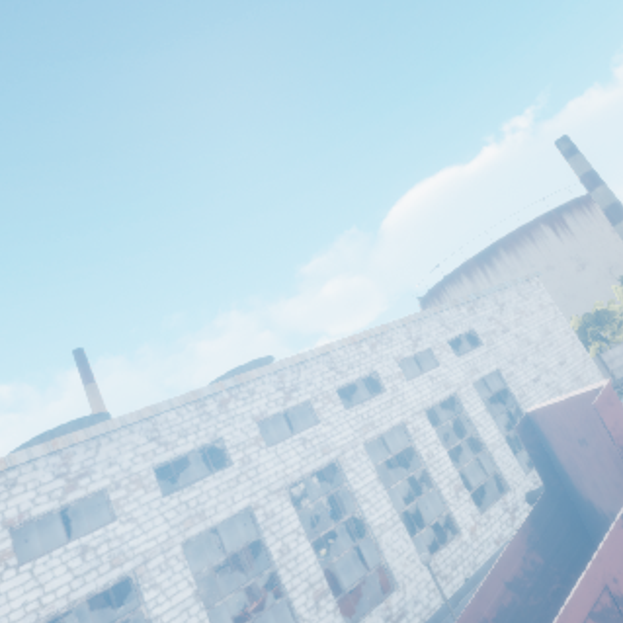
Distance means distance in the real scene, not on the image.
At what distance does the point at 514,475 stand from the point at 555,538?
2281 centimetres

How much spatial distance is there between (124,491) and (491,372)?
21347mm

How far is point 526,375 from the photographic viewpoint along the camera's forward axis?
3722 cm

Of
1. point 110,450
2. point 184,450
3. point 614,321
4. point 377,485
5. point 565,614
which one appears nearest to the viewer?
point 565,614

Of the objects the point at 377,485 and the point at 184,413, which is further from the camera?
the point at 377,485

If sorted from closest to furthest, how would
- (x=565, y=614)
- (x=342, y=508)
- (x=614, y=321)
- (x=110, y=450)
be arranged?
(x=565, y=614), (x=110, y=450), (x=342, y=508), (x=614, y=321)

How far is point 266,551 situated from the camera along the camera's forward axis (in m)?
23.5

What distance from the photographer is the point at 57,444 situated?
67.8 ft

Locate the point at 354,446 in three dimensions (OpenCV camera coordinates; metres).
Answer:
(1.88, 5.39, 27.57)

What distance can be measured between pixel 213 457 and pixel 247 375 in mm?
18508

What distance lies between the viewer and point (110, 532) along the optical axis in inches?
816

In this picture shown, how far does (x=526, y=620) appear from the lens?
10.6m

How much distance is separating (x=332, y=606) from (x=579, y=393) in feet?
56.4

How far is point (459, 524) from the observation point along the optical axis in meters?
28.9

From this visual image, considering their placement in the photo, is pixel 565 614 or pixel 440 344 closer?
pixel 565 614

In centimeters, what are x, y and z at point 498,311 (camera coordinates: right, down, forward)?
(1173, -21, 3894)

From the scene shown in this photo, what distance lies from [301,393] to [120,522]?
8.86 metres

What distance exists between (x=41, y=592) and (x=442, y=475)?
16965 mm

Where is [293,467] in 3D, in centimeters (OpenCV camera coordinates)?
(-59, 572, 2542)

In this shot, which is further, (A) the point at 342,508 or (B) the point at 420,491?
(A) the point at 342,508

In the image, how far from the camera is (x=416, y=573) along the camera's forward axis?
26456 millimetres

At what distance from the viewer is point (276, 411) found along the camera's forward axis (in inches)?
1029

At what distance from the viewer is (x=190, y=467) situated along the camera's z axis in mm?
41618
